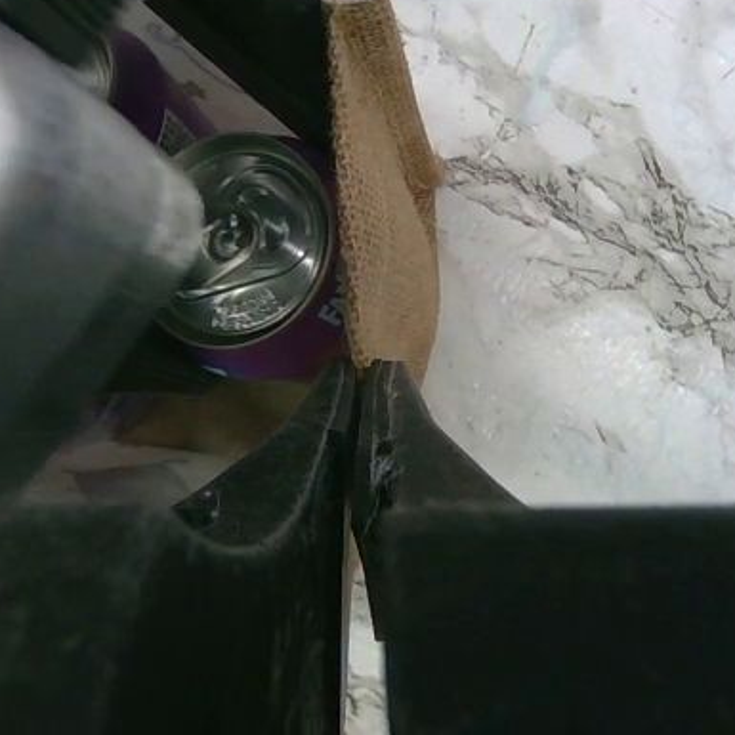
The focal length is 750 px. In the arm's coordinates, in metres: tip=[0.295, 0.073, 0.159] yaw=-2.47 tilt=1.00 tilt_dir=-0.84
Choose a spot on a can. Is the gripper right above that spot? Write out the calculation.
Can: at (258, 306)
Spot straight below the gripper: (415, 368)
Offset right in the image ≈ -0.027 m
Offset up in the image ≈ 0.015 m
Image right, in the arm's axes = (cos(yaw), sin(yaw)) = (cos(-2.47), sin(-2.47)) = (-0.783, -0.622)
Image up, in the arm's axes = (-sin(yaw), cos(yaw)) = (0.622, -0.783)
Move = offset right × image right + offset up × image up = -0.027 × (-0.783, -0.622) + 0.015 × (0.622, -0.783) = (0.030, 0.005) m
New position = tip + move = (0.295, 0.073) + (0.030, 0.005) = (0.325, 0.078) m
Length of the move = √(0.030² + 0.005²) = 0.030 m
Lined up (within 0.02 m)? 0.030 ≥ 0.02, so no
